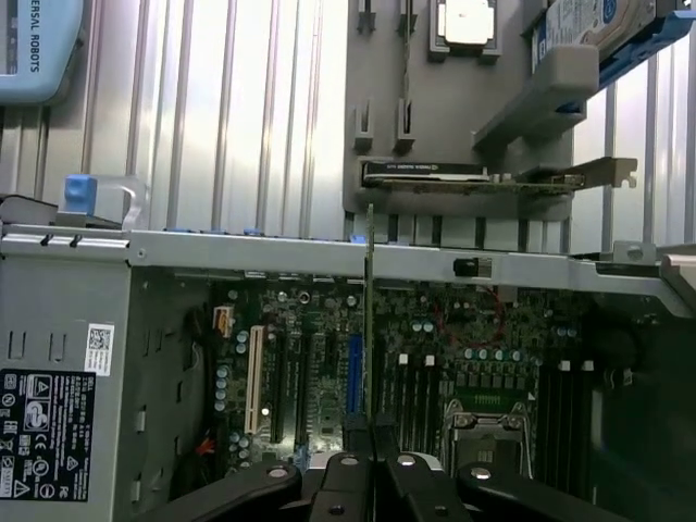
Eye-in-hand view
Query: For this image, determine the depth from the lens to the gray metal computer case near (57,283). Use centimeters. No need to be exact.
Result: 21 cm
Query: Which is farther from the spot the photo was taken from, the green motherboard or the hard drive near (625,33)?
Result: The green motherboard
